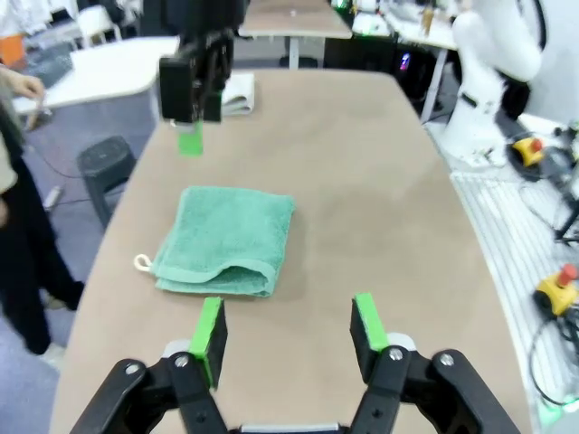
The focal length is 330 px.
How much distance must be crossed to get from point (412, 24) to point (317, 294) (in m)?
2.07

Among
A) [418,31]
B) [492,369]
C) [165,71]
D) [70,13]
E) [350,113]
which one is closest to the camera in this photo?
[165,71]

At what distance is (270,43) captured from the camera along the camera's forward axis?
350.5cm

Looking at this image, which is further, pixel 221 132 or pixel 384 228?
pixel 221 132

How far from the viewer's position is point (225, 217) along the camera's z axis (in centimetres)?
49.0

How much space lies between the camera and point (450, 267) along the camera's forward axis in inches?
17.24

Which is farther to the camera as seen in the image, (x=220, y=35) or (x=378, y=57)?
(x=378, y=57)

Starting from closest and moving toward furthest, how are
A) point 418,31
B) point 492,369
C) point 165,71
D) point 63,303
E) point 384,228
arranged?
point 165,71
point 492,369
point 384,228
point 63,303
point 418,31

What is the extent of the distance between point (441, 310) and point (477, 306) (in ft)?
0.20

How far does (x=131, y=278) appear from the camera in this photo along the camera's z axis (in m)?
0.42

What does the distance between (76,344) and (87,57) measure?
1.33 m

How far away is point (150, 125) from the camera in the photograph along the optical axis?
7.697 ft

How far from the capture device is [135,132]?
7.523 feet

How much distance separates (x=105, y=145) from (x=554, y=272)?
183.1 centimetres

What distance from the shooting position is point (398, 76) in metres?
2.52

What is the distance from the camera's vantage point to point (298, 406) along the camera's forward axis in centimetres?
31.7

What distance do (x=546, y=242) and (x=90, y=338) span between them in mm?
965

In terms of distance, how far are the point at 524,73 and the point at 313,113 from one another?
51.9 cm

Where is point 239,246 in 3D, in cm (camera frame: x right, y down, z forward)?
(-6.9, 3.3, 45.7)

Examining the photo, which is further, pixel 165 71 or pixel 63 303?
pixel 63 303

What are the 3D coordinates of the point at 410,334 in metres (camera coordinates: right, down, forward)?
(0.151, 0.138, 0.370)

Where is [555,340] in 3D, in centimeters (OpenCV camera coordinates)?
(54.7, 24.0, 47.6)

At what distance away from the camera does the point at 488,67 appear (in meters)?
0.64
